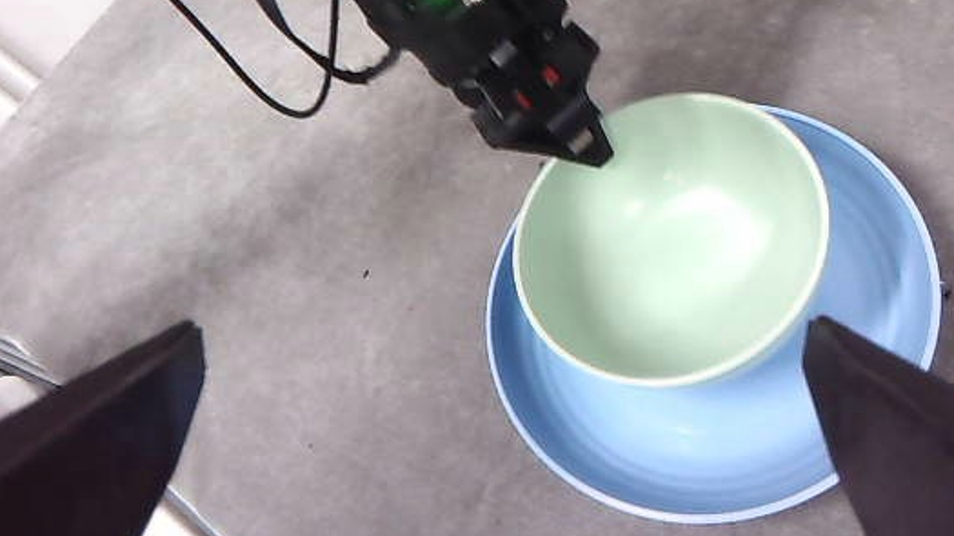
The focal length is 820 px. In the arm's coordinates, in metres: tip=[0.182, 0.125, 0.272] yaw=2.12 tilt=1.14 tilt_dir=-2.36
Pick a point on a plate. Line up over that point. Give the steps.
Plate: pixel (725, 451)
Spot straight below the gripper: below the picture
Offset right in the picture: about -0.016 m
Offset up in the picture: about 0.071 m
Picture right, in the arm's axes = (cos(yaw), sin(yaw)) = (cos(2.12), sin(2.12)) = (-0.522, 0.853)
Picture up, in the arm's axes = (-sin(yaw), cos(yaw)) = (-0.853, -0.522)
Move = offset right * picture right + offset up * picture up = -0.016 * (-0.522, 0.853) + 0.071 * (-0.853, -0.522) = (-0.052, -0.051) m
Target = tip + move = (0.182, 0.125) + (-0.052, -0.051) = (0.130, 0.074) m
Distance to move = sqrt((-0.052)^2 + (-0.051)^2) = 0.073 m
Lined up to begin with (within 0.02 m)? 0.073 >= 0.02, so no
